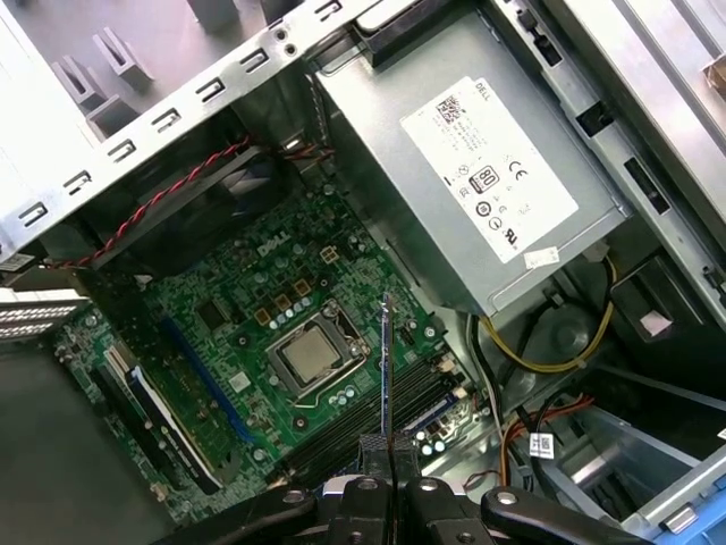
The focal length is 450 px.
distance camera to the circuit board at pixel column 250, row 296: 34 cm
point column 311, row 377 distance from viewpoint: 33 cm
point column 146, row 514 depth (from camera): 32 cm
